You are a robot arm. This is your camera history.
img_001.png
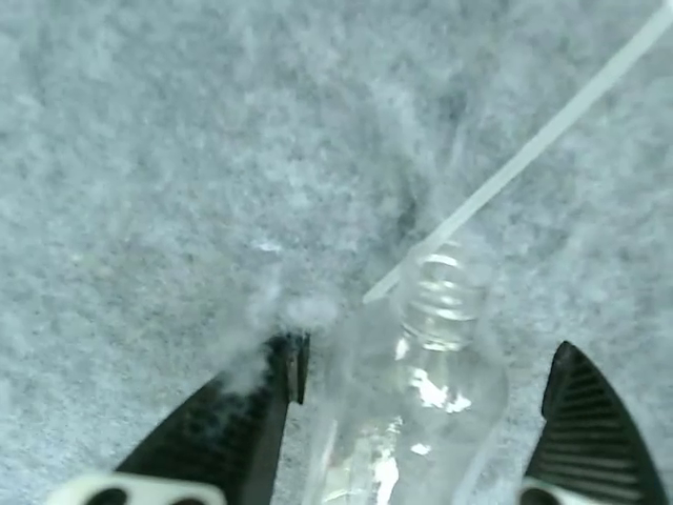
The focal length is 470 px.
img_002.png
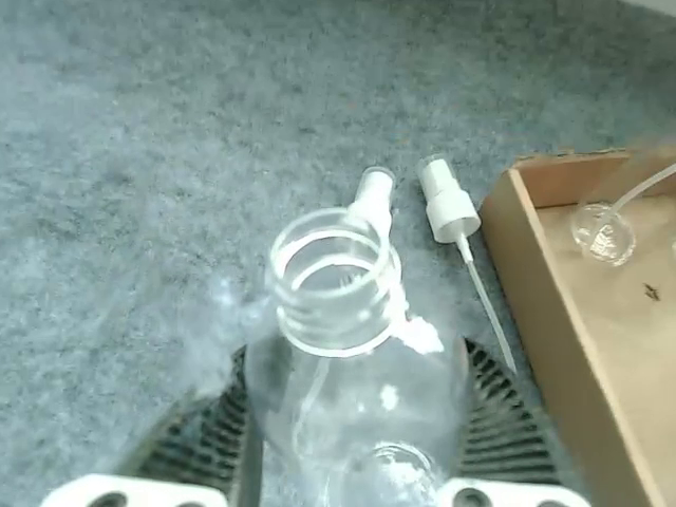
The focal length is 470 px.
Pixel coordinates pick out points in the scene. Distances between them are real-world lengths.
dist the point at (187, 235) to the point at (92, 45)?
12.5 cm
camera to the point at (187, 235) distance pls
21.9 cm
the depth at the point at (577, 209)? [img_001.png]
10.6 cm
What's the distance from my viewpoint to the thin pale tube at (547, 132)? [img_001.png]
9.8 cm
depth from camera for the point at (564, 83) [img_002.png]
30.4 cm
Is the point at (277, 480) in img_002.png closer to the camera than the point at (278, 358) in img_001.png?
no
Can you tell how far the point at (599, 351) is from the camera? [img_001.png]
12.5 cm
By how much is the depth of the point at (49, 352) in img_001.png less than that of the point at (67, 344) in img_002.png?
4.5 cm
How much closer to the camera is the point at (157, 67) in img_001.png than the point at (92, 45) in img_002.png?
15.4 cm
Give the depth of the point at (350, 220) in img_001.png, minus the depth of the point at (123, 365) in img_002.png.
-7.8 cm
